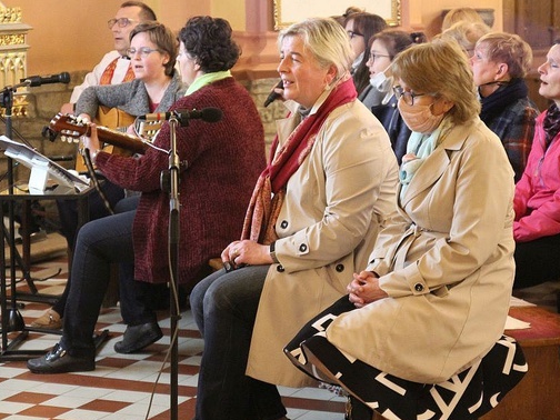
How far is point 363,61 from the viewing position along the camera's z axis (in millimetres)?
6399

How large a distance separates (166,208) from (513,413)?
1714mm

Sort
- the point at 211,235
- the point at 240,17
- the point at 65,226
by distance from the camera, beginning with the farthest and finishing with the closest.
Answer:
1. the point at 240,17
2. the point at 65,226
3. the point at 211,235

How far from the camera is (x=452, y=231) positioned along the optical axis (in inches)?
143

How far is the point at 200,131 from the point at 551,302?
5.00 ft

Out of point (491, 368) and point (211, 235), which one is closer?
point (491, 368)

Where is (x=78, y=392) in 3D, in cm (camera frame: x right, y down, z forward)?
(-81, 73, 505)

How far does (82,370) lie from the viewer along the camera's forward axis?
5.35 m

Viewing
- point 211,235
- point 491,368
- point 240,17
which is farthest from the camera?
point 240,17

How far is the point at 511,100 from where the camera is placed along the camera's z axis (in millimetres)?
5400

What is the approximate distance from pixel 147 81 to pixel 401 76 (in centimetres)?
241

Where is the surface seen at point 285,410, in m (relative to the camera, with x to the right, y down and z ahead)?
(0.02, 0.69, 4.39)

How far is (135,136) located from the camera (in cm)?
545

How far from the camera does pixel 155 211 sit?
515 cm

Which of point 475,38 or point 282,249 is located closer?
point 282,249

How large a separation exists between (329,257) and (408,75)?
0.75 metres

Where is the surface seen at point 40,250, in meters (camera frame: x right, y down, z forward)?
(-1.47, 0.25, 7.74)

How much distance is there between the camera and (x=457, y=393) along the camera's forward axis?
12.0 ft

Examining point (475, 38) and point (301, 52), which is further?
point (475, 38)

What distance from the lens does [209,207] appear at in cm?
498

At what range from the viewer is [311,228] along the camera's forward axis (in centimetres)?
416

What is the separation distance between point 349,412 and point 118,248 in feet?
5.10

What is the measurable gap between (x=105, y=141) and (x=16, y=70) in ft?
8.80
